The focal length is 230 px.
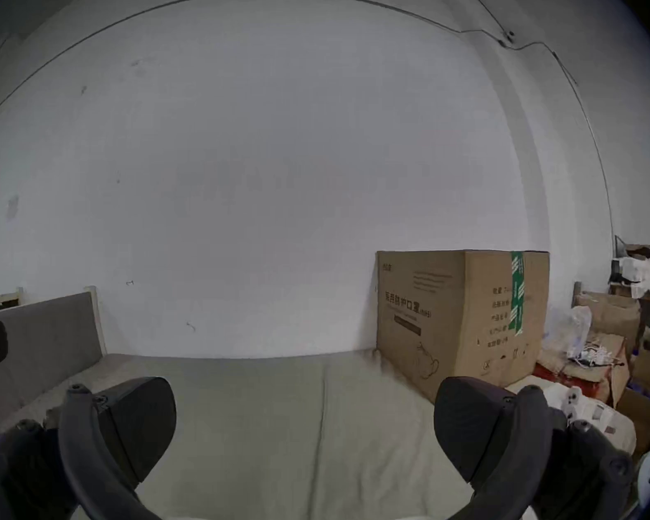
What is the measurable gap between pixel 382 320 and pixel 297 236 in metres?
0.573

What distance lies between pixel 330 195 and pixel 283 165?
263 mm

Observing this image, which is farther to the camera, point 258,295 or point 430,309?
point 258,295

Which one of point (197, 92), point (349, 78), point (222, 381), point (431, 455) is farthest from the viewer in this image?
point (349, 78)

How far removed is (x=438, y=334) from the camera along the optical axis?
0.669 meters

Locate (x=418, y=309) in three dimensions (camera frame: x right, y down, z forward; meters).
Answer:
(0.339, 0.175, 0.797)

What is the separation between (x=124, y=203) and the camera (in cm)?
88.3

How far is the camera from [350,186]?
1124 millimetres

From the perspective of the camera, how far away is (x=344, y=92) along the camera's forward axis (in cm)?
110.5

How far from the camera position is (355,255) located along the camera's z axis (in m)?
1.136

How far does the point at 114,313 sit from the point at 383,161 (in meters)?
1.646

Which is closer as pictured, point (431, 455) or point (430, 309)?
point (431, 455)

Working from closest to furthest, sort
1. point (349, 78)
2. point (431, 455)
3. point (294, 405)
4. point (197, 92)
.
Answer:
point (431, 455), point (294, 405), point (197, 92), point (349, 78)

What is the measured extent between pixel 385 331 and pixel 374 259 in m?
0.357

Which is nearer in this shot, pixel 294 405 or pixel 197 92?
pixel 294 405

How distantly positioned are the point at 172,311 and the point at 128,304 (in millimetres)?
265

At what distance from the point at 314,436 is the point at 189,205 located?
3.494 ft

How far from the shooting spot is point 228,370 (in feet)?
2.860

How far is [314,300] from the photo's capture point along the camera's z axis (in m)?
1.096

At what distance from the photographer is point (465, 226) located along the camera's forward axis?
1279mm

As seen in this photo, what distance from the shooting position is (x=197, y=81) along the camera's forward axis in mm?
941

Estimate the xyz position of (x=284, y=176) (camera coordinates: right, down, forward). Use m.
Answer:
(-0.187, -0.399, 1.057)

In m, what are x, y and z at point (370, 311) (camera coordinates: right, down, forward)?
(0.232, 0.261, 1.158)
